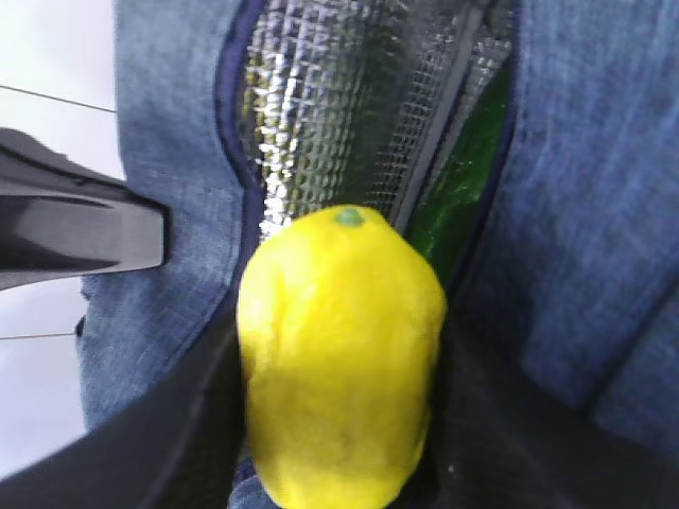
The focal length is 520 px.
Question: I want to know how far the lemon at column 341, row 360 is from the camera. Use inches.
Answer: 3.5 in

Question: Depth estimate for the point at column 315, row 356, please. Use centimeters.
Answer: 8.9 cm

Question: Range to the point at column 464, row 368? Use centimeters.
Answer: 9.1 cm

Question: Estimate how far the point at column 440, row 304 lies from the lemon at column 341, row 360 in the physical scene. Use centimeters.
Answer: 2.4 cm

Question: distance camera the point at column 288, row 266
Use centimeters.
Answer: 9.1 cm

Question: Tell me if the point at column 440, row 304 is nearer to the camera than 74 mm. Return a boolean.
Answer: false

